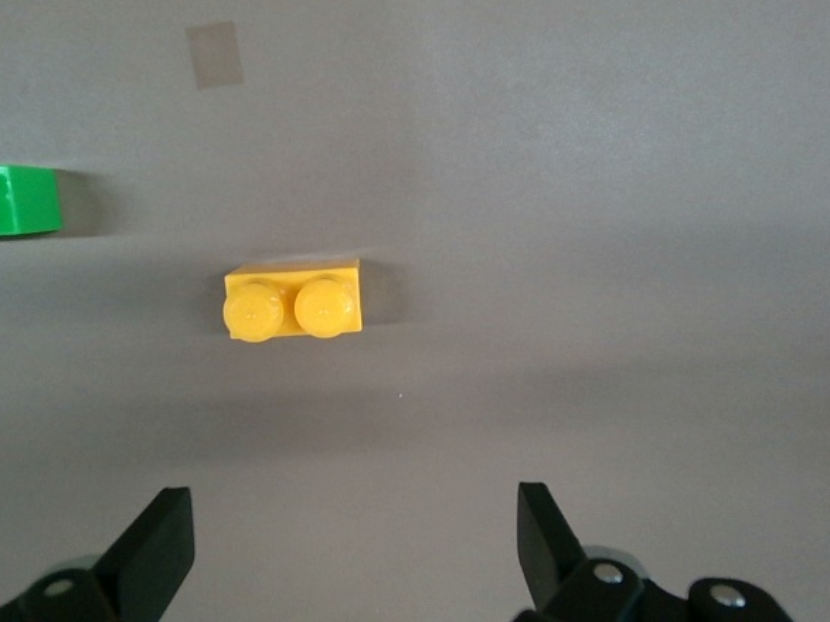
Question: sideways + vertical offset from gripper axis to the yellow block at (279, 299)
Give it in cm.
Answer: 4.0 centimetres left / 5.0 centimetres up

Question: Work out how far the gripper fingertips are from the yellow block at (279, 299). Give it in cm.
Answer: 10.6 centimetres

